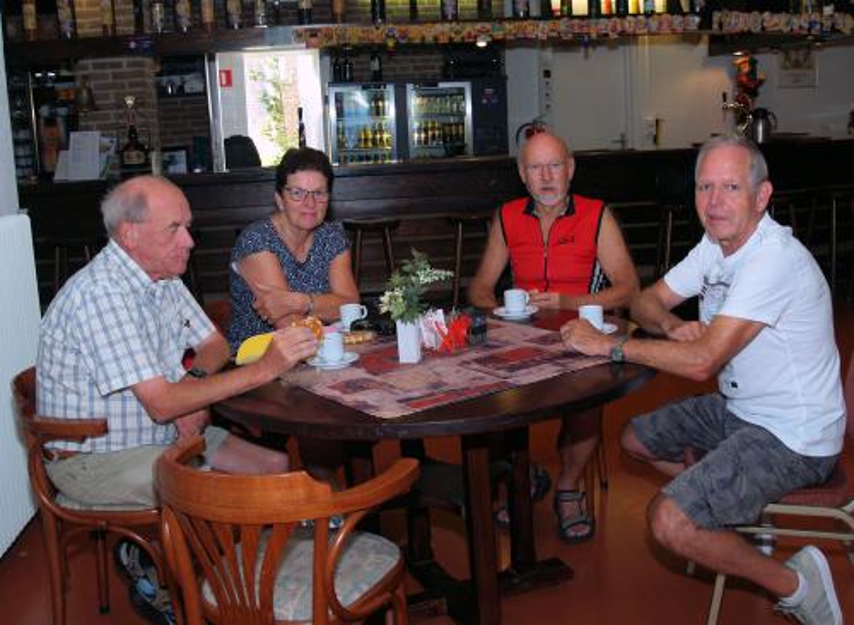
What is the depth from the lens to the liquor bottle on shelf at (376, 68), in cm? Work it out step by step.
Edge pixels: (375, 52), (376, 81)
Physical size across the view ≈ 27.9 cm
Apparent size = √((376 − 375)² + (81 − 52)²) = 29 px
Focal length ≈ 970 px
Depth = focal length × physical size / apparent size = 970 × 27.9 / 29 = 933.2 cm
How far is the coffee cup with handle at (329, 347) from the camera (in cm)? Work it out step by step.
Edge pixels: (330, 330), (330, 363)
Physical size across the view ≈ 8.5 cm
Apparent size = 363 − 330 = 33 px
Depth = focal length × physical size / apparent size = 970 × 8.5 / 33 = 249.8 cm
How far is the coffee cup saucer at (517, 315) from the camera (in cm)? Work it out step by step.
Edge pixels: (493, 313), (537, 312)
Physical size across the view ≈ 13.7 cm
Apparent size = √((537 − 493)² + (313 − 312)²) = 44 px
Depth = focal length × physical size / apparent size = 970 × 13.7 / 44 = 302.0 cm
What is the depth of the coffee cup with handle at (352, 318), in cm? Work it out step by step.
Edge pixels: (348, 303), (348, 331)
Physical size across the view ≈ 8.6 cm
Apparent size = 331 − 303 = 28 px
Depth = focal length × physical size / apparent size = 970 × 8.6 / 28 = 297.9 cm
